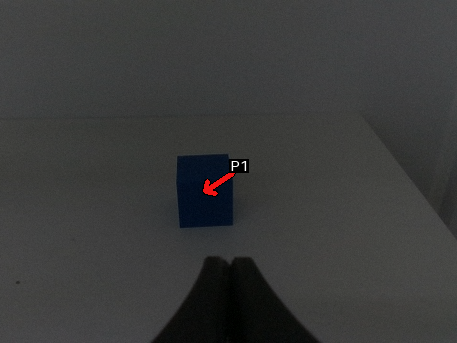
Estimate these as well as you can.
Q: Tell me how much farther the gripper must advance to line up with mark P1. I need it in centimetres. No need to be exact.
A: about 25 centimeters
